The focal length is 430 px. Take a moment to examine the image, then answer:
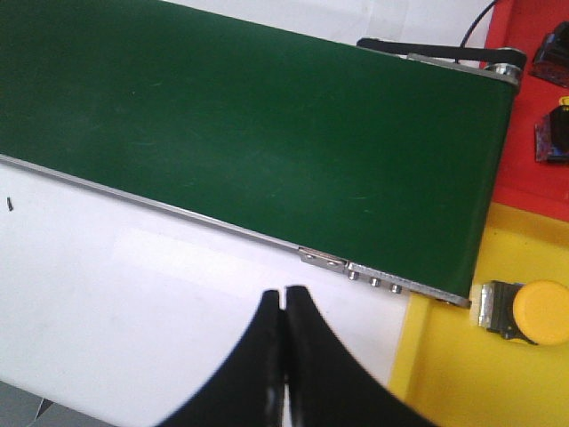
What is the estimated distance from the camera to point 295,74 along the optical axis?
12.26 inches

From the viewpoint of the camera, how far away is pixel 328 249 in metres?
0.284

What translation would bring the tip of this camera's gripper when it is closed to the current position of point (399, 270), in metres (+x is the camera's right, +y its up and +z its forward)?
(0.070, -0.011, 0.160)

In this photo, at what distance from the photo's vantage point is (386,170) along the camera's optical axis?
29.1 centimetres

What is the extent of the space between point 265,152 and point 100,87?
0.134 metres

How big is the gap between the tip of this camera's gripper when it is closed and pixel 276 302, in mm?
16

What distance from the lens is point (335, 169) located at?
0.967 ft

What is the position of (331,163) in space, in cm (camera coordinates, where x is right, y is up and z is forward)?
(3.0, 2.8, 29.6)

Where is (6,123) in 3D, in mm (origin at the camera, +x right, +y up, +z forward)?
(-207, 60, 324)

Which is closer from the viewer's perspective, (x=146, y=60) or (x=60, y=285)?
(x=146, y=60)

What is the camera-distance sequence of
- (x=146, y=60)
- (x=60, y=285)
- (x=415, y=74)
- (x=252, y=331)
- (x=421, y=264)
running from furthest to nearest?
1. (x=60, y=285)
2. (x=146, y=60)
3. (x=415, y=74)
4. (x=421, y=264)
5. (x=252, y=331)

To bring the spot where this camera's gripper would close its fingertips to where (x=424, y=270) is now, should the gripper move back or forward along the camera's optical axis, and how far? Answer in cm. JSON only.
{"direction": "forward", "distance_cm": 15.8}

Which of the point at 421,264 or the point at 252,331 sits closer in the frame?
the point at 252,331

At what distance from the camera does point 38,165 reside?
315mm

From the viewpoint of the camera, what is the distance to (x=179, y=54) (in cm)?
32.3

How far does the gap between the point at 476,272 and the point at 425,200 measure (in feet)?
0.306

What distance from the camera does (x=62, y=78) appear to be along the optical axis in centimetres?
32.9

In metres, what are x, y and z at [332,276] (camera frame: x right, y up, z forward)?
(0.037, -0.058, 0.351)

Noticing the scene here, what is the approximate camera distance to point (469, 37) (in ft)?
1.225

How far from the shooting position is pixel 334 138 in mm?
299

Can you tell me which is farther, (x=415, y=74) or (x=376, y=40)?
(x=376, y=40)

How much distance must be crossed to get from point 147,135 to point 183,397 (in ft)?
0.661

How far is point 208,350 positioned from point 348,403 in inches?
11.90

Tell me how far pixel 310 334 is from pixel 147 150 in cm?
25.4

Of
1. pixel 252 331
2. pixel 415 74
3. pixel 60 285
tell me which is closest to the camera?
pixel 252 331

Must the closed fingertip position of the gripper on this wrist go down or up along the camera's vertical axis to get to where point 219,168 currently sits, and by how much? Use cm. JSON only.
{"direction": "up", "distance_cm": 5.7}

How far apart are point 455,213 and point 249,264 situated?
6.54 inches
